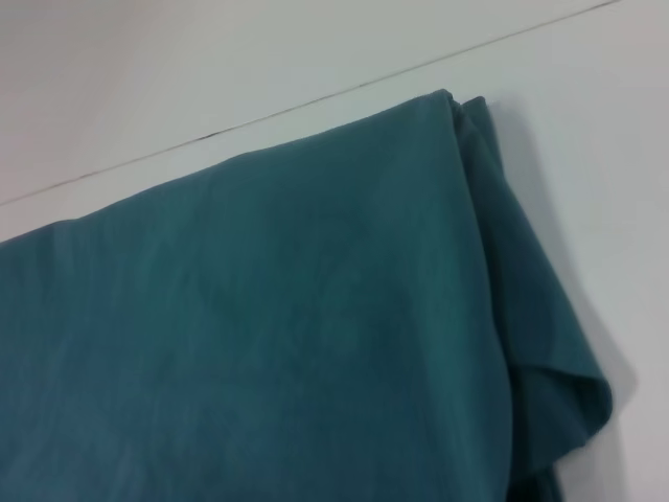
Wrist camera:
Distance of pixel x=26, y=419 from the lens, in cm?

34.1 centimetres

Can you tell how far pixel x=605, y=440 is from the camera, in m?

0.216 metres

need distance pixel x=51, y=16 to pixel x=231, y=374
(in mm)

604 millimetres

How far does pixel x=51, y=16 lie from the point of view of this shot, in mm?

718 millimetres

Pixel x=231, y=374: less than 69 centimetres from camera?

yes

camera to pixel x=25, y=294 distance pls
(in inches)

15.4 inches

